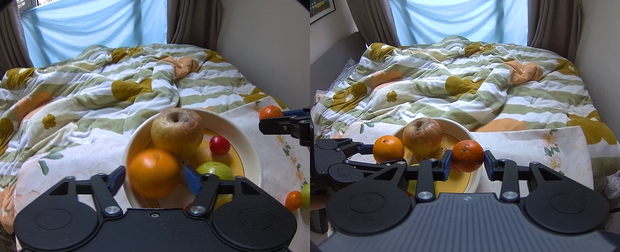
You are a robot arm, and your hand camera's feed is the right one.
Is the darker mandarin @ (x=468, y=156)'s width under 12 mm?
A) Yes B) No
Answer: B
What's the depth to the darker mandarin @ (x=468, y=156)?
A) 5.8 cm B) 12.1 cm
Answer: B
